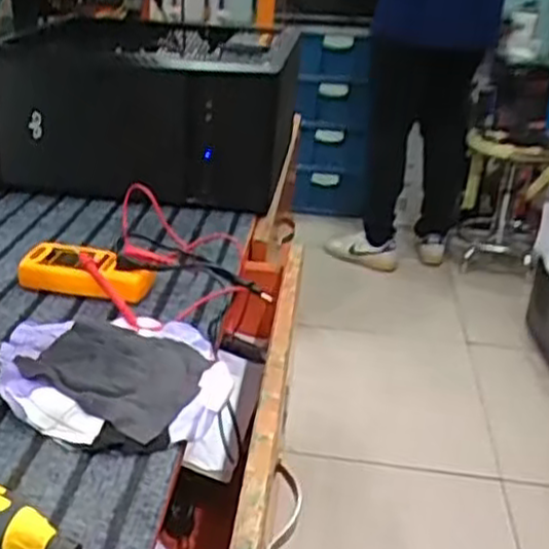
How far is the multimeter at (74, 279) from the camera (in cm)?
71.5
